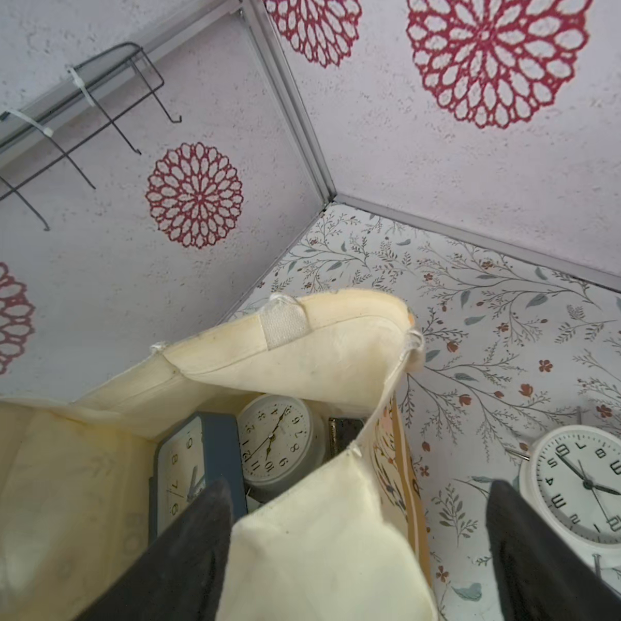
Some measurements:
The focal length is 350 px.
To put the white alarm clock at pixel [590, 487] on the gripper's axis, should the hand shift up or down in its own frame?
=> The gripper should go down.
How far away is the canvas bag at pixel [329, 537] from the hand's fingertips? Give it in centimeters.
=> It's 12.4 centimeters.
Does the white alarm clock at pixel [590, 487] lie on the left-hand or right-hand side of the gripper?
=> Right, as far as I can tell.
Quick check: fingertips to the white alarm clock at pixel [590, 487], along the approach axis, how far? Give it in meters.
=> I'd say 0.159 meters.
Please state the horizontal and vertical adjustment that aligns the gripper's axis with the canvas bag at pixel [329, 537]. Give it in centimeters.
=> You'd move 1.8 centimeters left and 10.9 centimeters down.
